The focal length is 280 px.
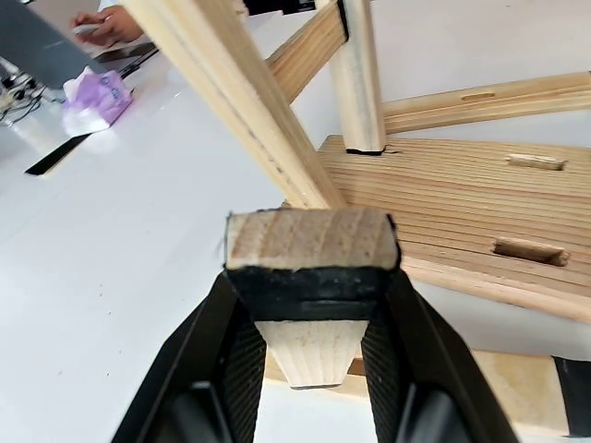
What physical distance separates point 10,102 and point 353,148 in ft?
3.797

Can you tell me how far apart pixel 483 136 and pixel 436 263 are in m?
0.169

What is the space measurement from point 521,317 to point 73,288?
1.247ft

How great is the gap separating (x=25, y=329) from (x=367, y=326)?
1.132 feet

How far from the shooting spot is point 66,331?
249 millimetres

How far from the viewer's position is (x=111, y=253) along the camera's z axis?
30.1 cm

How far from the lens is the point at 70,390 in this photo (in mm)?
211

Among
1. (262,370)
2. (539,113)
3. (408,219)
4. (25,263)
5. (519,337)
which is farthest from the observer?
(25,263)

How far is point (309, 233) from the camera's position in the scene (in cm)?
5.8

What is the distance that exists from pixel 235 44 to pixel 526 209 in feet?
0.658

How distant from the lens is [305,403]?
0.542 feet

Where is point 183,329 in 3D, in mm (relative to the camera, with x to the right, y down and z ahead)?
(-27, 20, 63)

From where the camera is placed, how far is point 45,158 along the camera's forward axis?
1.689 ft

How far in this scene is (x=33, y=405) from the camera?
211mm

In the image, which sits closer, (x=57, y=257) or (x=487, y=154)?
(x=487, y=154)

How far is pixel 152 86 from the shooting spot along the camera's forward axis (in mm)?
618

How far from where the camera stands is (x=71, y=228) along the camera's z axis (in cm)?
35.2

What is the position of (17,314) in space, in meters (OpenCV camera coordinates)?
(-0.292, 0.076, 0.280)

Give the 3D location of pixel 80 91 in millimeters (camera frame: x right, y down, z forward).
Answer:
(-412, -271, 512)

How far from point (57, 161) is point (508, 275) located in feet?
2.193

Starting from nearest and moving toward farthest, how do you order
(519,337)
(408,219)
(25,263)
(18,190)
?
(519,337), (408,219), (25,263), (18,190)

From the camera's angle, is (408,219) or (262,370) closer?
(262,370)

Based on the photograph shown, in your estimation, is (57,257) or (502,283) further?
(57,257)
